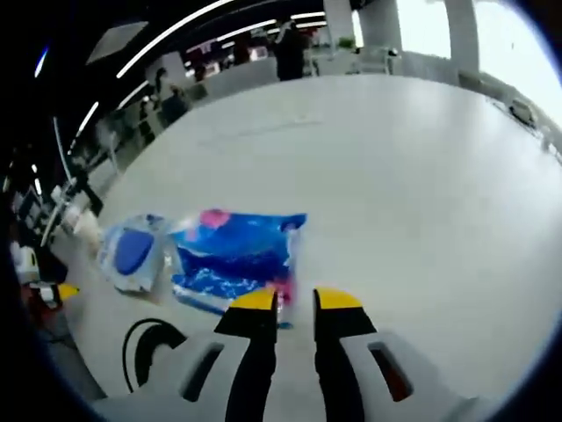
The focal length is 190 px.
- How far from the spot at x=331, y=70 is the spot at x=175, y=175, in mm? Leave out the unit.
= 2948
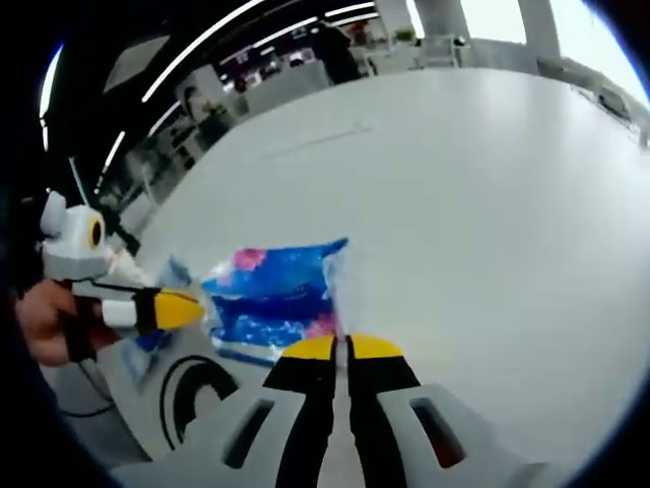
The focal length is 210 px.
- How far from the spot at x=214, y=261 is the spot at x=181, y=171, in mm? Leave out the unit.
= 4521
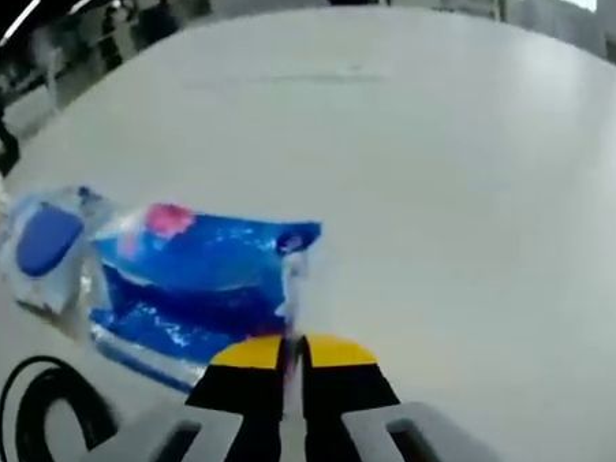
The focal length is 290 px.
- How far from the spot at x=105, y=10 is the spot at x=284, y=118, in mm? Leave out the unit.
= 4515
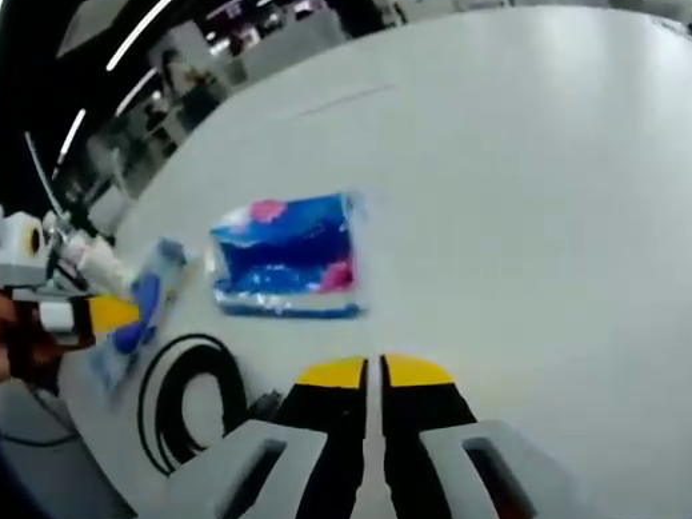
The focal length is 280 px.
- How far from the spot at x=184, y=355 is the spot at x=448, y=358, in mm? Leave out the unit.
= 186
